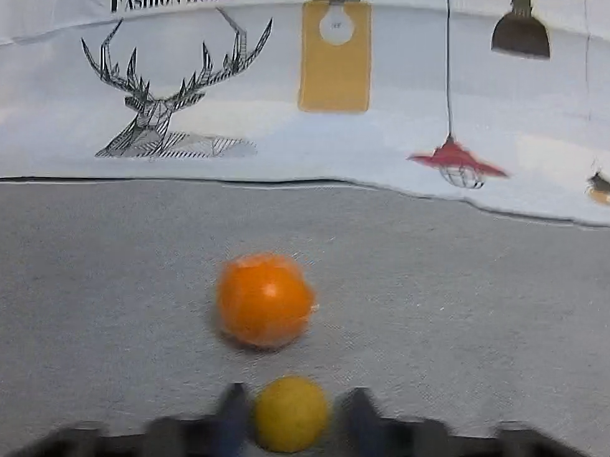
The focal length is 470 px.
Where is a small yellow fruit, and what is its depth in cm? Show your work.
Pixel: (290, 413)
Edges: (291, 375), (291, 452)
Size in the image = 452 − 375 = 77 px
Real size ≈ 2.6 cm
Distance = focal length × real size / size in the image = 470 × 2.6 / 77 = 15.9 cm
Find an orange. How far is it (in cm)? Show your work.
Pixel: (265, 301)
Edges: (217, 306), (314, 296)
Size in the image = √((314 − 217)² + (306 − 296)²) = 98 px
Real size ≈ 3.8 cm
Distance = focal length × real size / size in the image = 470 × 3.8 / 98 = 18.2 cm
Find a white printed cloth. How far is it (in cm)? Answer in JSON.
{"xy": [304, 78], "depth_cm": 36.9}
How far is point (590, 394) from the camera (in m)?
0.163
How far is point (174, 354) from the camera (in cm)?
18.0
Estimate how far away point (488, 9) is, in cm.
32.4
